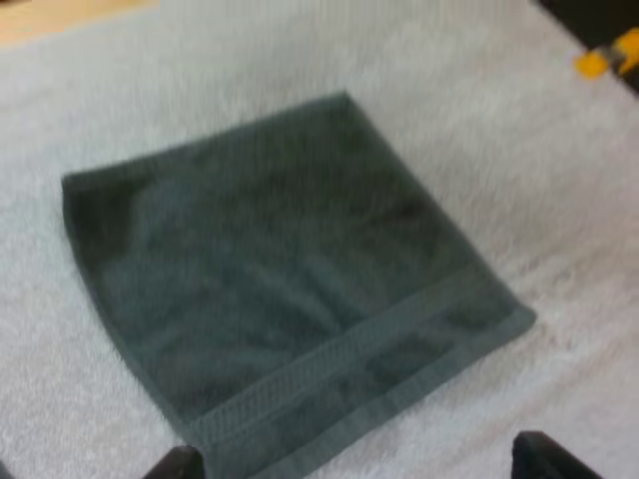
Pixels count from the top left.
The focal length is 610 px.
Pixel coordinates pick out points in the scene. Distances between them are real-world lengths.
(1) Checking: how far is point <249, 314> from point <580, 365>?
Solution: Straight line: 9.5 inches.
(2) distance from point <145, 28> to point <83, 240>?
Solution: Somewhere around 8.0 inches.
(3) Could you estimate how far point <267, 332> is from the camera?
Solution: 16.3 inches.
